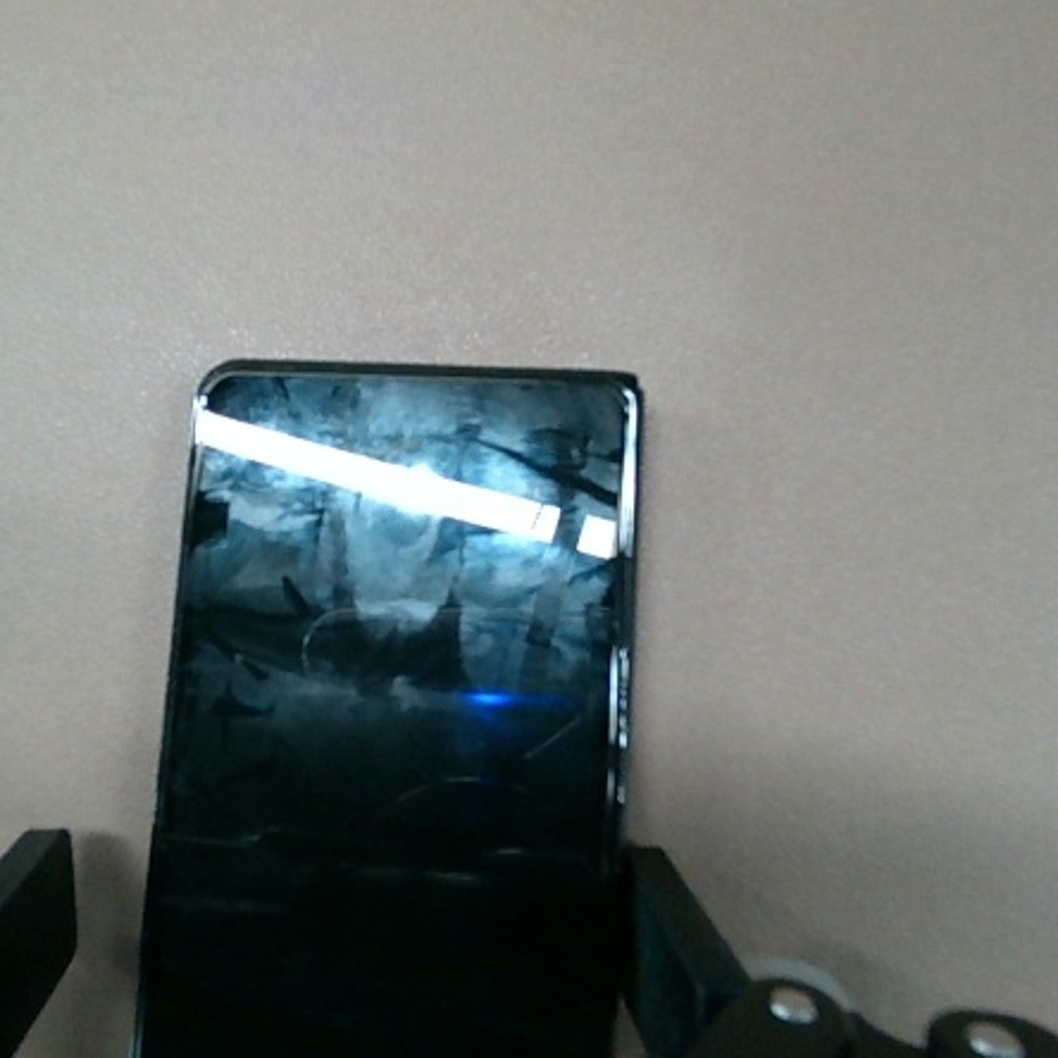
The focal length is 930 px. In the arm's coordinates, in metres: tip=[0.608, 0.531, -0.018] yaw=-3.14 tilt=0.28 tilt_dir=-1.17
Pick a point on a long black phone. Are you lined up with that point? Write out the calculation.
Long black phone: at (394, 735)
Going straight down, the gripper lands at: (352, 858)
Error right in the image: about 0.011 m
Error up in the image: about 0.024 m
Image right, in the arm's axes = (cos(yaw), sin(yaw)) = (cos(-3.14), sin(-3.14)) = (-1.000, -0.002)
Image up, in the arm's axes = (-sin(yaw), cos(yaw)) = (0.002, -1.000)
Move = error right * image right + error up * image up = 0.011 * (-1.000, -0.002) + 0.024 * (0.002, -1.000) = (-0.011, -0.024) m
Goal = tip + move = (0.608, 0.531) + (-0.011, -0.024) = (0.597, 0.507) m
Length of the move = sqrt((-0.011)^2 + (-0.024)^2) = 0.026 m
Lined up (within 0.02 m)? 0.026 >= 0.02, so no
